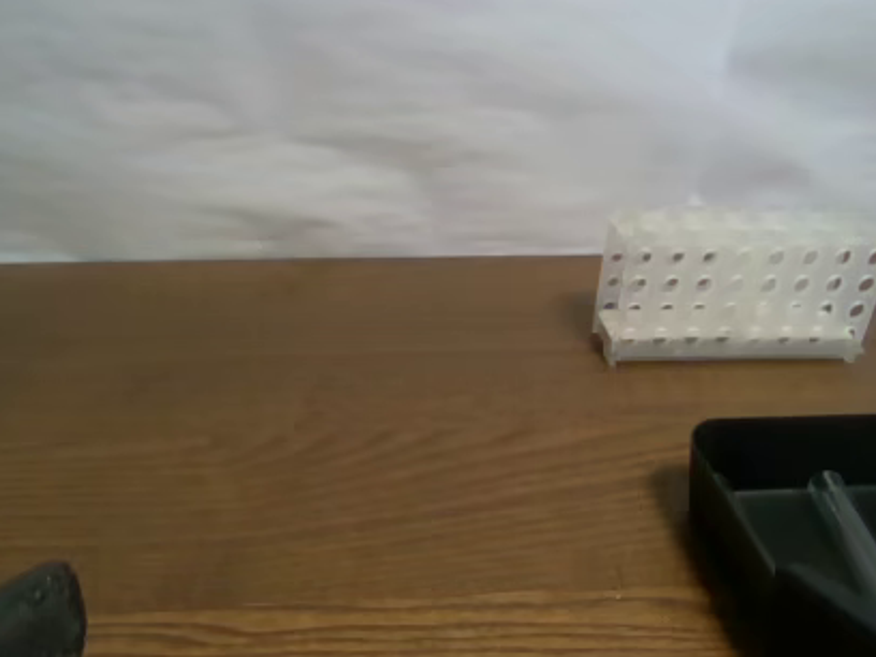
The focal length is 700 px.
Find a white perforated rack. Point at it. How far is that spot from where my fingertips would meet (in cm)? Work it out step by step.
Where the fingertips would meet: at (419, 606), depth ~ 9.7 cm
White perforated rack: at (728, 284), depth ~ 45.8 cm
Forward = object depth - fingertip depth = 45.8 - 9.7 = 36.1 cm
Right of the fingertips ~ 20.5 cm
Down from the fingertips ~ -7.9 cm
Distance = sqrt(forward**2 + right**2 + down**2) = sqrt(36.1**2 + 20.5**2 + (-7.9)**2) = 42.3 cm
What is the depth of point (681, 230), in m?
0.45
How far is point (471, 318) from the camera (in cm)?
54.1
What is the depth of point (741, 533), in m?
0.30
